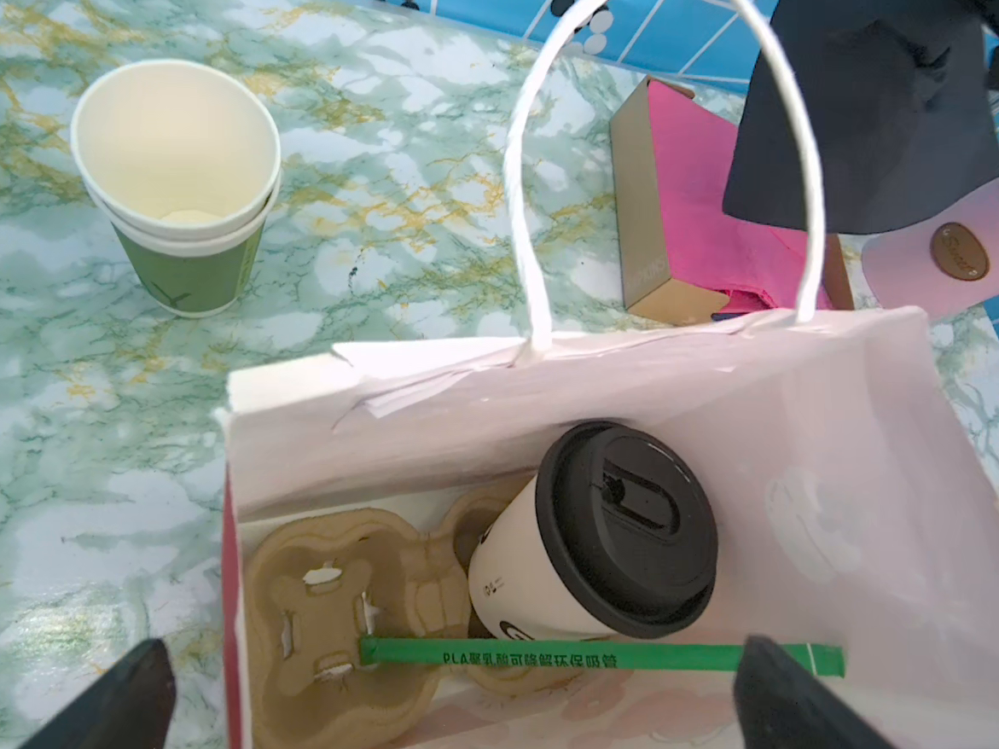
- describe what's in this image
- A wrist or gripper camera looks down into an open white paper bag holding a lidded takeaway cup, a cardboard cup carrier and a green-wrapped straw, with stacked paper cups and a box of pink material on the marbled table behind it.
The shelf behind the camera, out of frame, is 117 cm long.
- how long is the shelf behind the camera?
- The shelf behind the camera is 117 cm long.
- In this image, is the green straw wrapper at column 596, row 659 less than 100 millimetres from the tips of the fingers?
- No.
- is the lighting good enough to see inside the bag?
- Yes, the scene is bright enough that the inside of the bag is clearly visible.
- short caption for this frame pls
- Takeaway coffee in a paper bag on a marbled table
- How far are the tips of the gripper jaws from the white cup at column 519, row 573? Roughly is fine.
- 178 millimetres.
